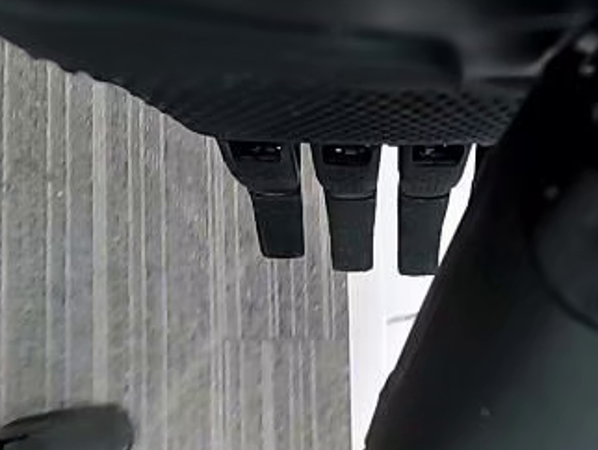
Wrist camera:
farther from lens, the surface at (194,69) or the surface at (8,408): The surface at (8,408).
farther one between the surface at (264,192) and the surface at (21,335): The surface at (21,335).
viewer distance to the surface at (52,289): 59 cm.
